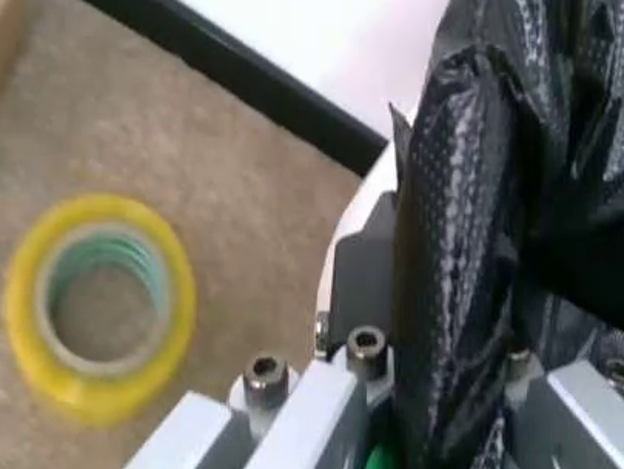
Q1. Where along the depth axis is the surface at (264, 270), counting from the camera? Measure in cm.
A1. About 46.9 centimeters.

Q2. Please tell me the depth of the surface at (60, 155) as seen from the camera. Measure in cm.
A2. Close to 43.2 centimeters.

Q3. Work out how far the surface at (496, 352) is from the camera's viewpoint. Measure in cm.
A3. Estimated at 8.7 centimeters.

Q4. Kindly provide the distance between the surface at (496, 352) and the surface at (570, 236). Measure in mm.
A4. Straight line: 33 millimeters.

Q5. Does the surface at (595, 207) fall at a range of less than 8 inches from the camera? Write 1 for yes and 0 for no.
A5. 1

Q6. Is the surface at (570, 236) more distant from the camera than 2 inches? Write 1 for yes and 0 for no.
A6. 1

